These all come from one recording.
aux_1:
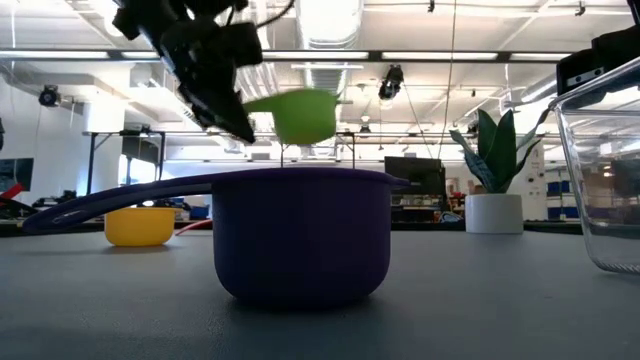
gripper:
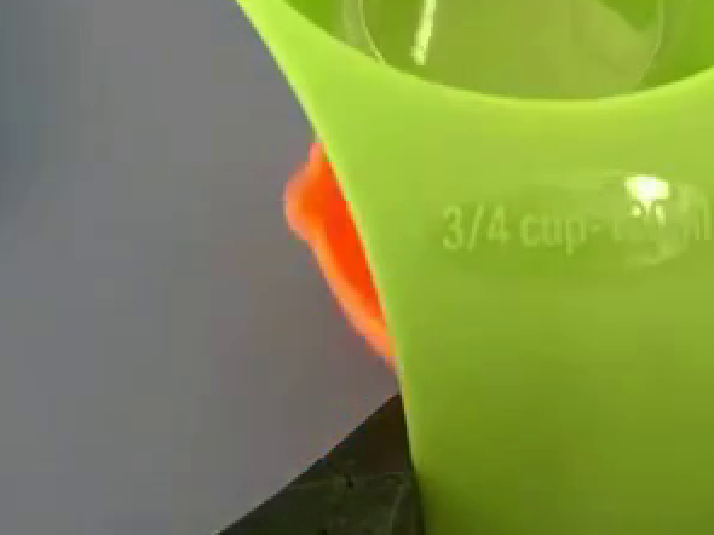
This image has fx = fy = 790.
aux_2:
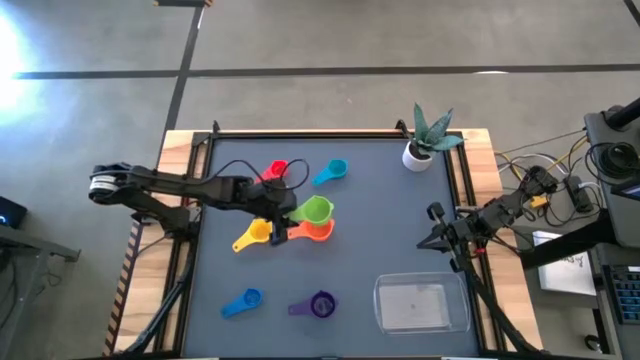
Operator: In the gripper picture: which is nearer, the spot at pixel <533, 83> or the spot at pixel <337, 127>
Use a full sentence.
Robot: Looking at the spot at pixel <533, 83> and the spot at pixel <337, 127>, what sits nearer the lens is the spot at pixel <337, 127>.
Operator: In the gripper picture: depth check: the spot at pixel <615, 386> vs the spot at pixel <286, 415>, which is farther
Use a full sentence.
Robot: Between the spot at pixel <615, 386> and the spot at pixel <286, 415>, the object deeper in the scene is the spot at pixel <286, 415>.
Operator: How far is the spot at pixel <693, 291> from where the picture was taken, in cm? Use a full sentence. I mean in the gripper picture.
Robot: The depth of the spot at pixel <693, 291> is 6.6 centimeters.
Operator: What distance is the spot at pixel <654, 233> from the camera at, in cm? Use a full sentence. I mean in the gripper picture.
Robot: The spot at pixel <654, 233> has a depth from the camera of 6.5 centimeters.
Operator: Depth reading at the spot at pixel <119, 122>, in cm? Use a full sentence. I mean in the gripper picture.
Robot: Looking through the camera, the spot at pixel <119, 122> is about 24.8 centimeters away.
